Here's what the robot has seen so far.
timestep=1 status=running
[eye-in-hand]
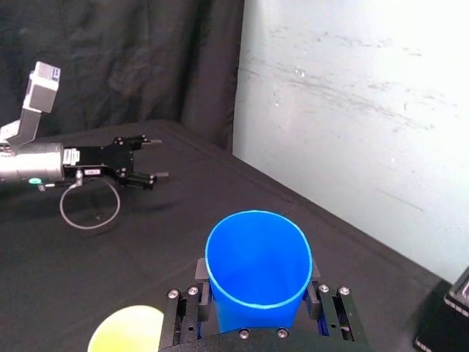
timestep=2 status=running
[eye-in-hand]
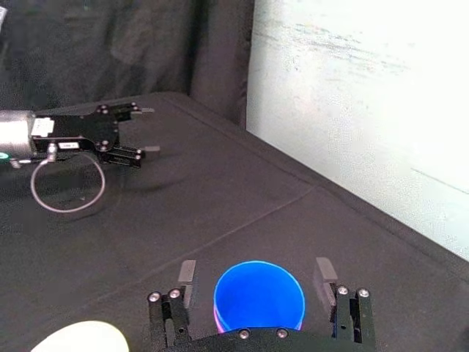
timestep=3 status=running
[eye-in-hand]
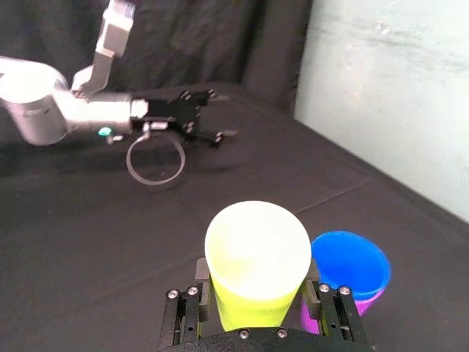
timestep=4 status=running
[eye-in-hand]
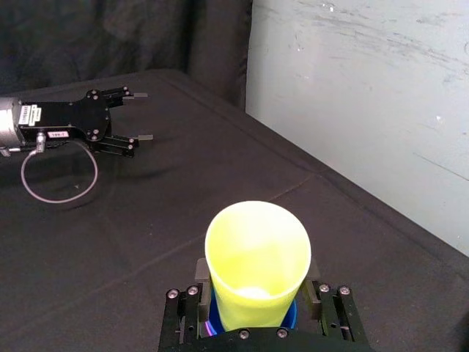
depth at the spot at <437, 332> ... 0.280 m
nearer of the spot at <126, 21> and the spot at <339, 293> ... the spot at <339, 293>
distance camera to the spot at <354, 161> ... 0.755 m
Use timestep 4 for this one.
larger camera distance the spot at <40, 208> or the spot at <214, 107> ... the spot at <214, 107>
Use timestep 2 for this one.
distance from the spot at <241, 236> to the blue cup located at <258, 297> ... 0.131 m
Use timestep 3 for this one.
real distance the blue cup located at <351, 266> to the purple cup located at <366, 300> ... 0.058 m
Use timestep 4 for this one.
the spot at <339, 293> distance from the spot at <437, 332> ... 0.209 m
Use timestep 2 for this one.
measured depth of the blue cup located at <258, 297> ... 0.249 m
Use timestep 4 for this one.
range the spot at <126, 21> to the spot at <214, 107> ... 0.327 m
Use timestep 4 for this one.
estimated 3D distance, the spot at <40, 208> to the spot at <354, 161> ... 0.688 m
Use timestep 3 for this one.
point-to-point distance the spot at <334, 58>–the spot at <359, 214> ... 0.632 m
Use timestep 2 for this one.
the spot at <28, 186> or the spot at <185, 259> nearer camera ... the spot at <185, 259>
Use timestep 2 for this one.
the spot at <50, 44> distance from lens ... 0.648 m
